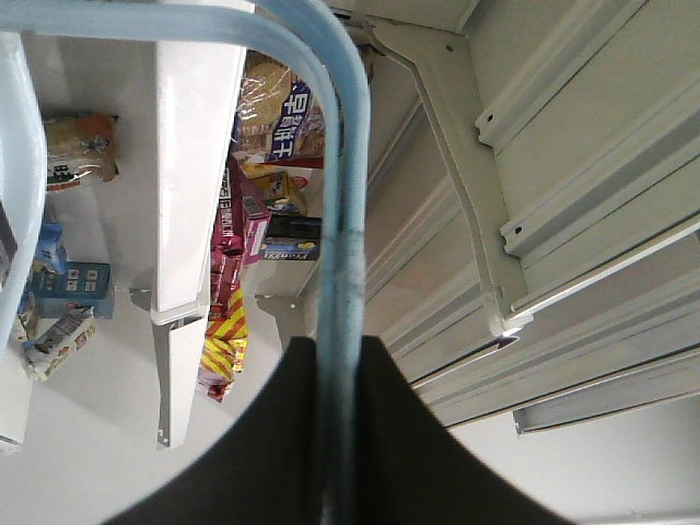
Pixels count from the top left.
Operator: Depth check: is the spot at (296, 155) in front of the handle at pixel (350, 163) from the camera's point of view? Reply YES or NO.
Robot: NO
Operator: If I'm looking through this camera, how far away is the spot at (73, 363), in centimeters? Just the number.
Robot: 132
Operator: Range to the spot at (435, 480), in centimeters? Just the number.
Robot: 7
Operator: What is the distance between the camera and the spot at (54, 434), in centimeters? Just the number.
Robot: 125
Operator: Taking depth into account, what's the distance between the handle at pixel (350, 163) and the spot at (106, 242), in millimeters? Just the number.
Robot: 1041
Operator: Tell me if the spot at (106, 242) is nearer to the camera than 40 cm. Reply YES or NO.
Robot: NO
